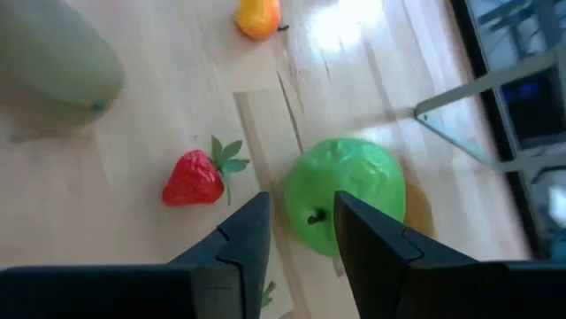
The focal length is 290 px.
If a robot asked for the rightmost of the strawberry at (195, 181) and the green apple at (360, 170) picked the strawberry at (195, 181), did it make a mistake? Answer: Yes.
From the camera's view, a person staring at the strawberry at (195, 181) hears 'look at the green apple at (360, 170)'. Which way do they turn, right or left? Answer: Right.
